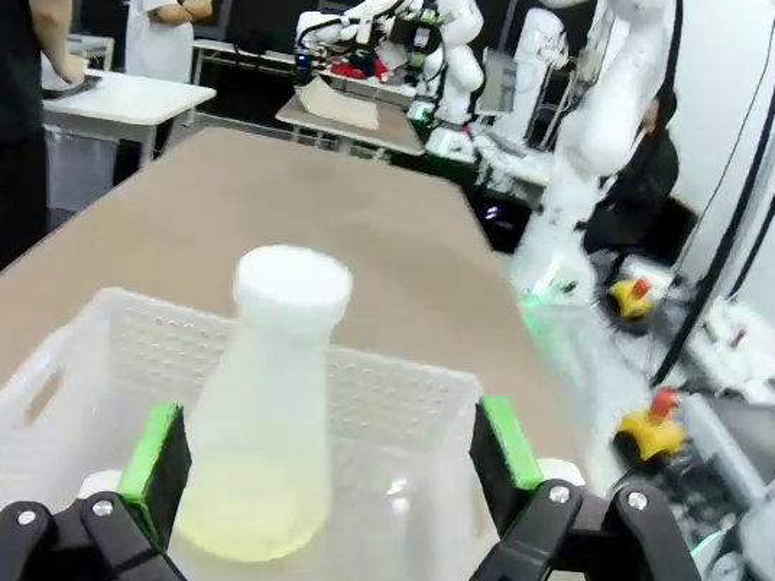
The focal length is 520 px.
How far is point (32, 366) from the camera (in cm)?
26.0
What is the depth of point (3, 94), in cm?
84.3
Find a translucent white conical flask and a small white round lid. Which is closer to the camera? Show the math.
Translucent white conical flask: at (255, 503), depth ≈ 24.6 cm
Small white round lid: at (291, 286), depth ≈ 21.7 cm
Compare the depths: 21.7 < 24.6
Answer: small white round lid
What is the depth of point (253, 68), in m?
4.67
